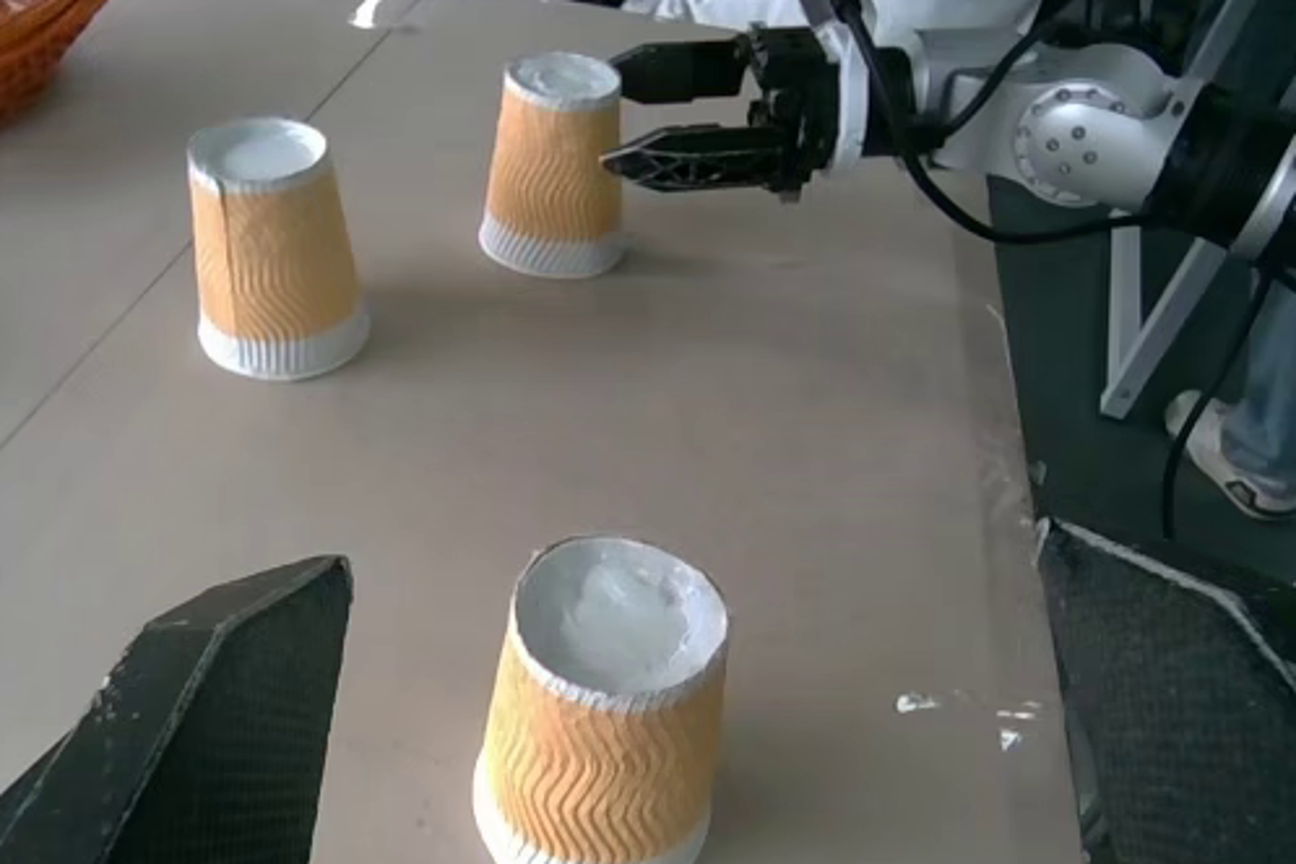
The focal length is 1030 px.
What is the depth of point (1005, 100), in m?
0.399
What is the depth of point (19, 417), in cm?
39.5
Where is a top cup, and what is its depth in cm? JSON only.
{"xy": [553, 196], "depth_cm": 44.0}
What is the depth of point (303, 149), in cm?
37.0
